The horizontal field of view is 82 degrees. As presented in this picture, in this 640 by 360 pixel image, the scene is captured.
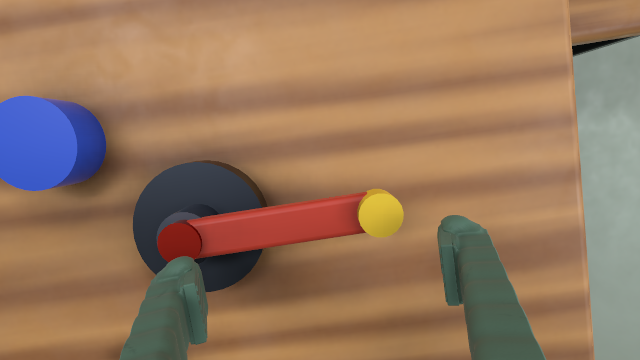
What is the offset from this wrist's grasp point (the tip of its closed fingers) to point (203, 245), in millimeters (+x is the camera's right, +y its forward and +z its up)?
(-77, 14, 11)

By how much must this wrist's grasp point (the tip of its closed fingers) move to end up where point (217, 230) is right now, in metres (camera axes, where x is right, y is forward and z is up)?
(-0.067, 0.013, 0.021)

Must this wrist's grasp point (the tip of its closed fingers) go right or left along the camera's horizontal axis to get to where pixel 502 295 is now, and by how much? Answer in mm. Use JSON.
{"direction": "right", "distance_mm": 63}

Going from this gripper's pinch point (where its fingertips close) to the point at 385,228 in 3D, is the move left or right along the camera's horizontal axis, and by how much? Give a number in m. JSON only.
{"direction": "right", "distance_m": 0.040}

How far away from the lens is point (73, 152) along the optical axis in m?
0.259

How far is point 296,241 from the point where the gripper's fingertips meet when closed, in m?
0.025

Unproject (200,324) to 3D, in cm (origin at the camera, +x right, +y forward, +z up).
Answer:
(-6.1, 18.9, -7.4)

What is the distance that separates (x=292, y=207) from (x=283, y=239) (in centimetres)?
2.2

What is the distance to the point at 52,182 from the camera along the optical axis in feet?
0.857

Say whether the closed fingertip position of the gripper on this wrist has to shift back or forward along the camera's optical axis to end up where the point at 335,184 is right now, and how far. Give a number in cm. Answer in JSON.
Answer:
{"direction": "forward", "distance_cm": 6.9}

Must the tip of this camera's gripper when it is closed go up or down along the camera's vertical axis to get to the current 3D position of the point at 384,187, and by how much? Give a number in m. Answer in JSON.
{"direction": "up", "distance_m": 0.048}

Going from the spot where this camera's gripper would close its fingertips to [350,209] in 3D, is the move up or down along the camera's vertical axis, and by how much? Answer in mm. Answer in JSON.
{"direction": "up", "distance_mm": 35}

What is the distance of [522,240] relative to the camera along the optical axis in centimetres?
30.1

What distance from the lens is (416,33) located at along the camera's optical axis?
28.2cm

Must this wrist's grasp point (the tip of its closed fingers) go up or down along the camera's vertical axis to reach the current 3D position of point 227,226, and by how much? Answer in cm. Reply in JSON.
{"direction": "up", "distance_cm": 2.3}

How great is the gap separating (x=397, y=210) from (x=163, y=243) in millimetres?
150

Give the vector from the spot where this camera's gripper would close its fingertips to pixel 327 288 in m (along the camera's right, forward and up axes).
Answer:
(0.005, 0.079, -0.036)

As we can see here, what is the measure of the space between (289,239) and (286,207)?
0.021 metres

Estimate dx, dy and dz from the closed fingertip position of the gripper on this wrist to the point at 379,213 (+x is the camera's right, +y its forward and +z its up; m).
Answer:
(0.036, 0.002, 0.033)

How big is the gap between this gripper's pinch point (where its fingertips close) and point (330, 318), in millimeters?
103
